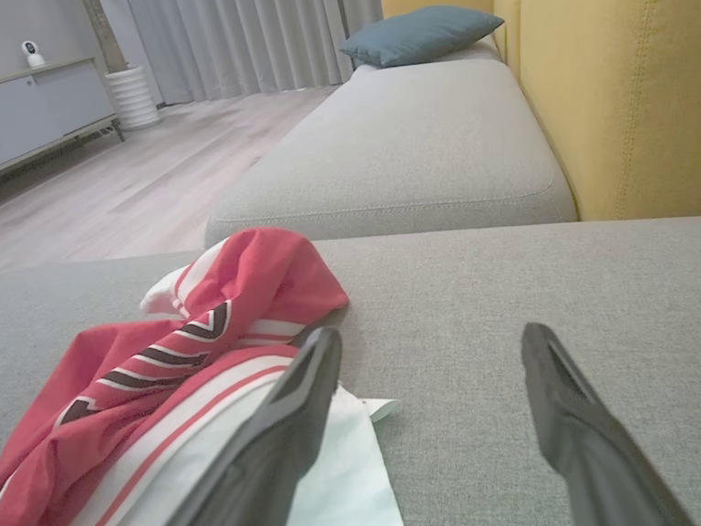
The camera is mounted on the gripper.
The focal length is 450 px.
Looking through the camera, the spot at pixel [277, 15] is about 143.2 in away.
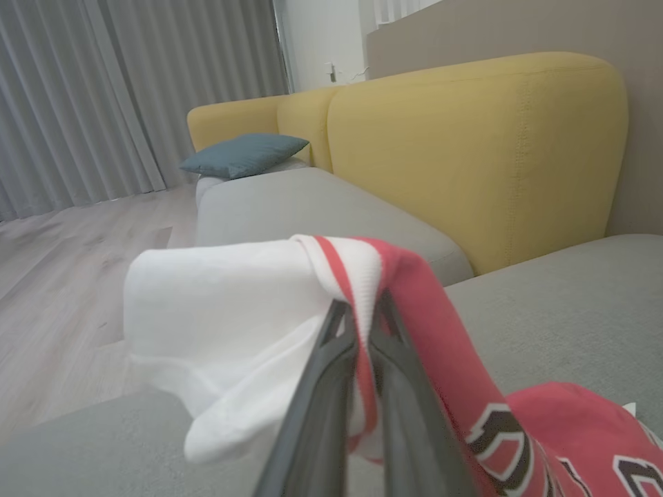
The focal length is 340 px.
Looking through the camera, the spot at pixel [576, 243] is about 26.3 in away.
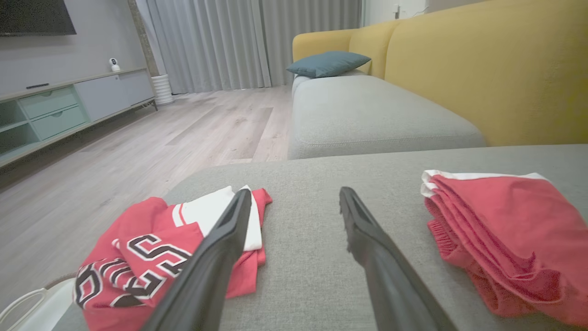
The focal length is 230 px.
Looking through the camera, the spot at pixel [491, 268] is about 6.4 in away.
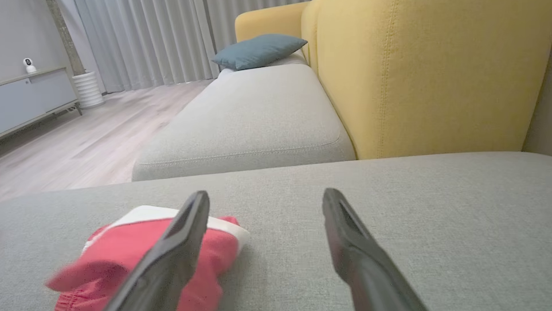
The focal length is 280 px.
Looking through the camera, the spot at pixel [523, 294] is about 8.8 in away.
